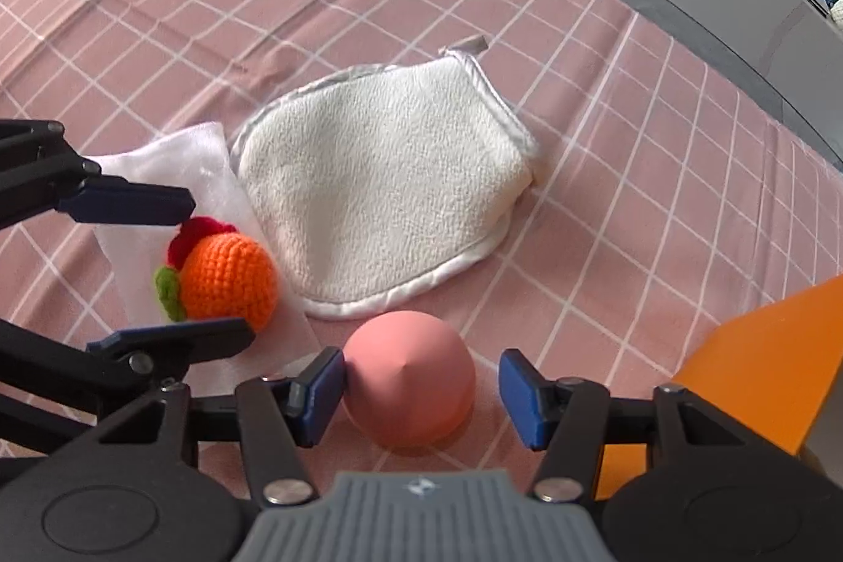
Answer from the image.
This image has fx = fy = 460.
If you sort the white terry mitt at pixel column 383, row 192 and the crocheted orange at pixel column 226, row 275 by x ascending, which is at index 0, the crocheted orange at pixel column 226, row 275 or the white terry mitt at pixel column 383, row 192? The crocheted orange
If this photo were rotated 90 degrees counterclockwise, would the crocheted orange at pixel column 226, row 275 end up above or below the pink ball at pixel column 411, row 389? Below
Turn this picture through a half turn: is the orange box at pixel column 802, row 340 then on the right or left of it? Left
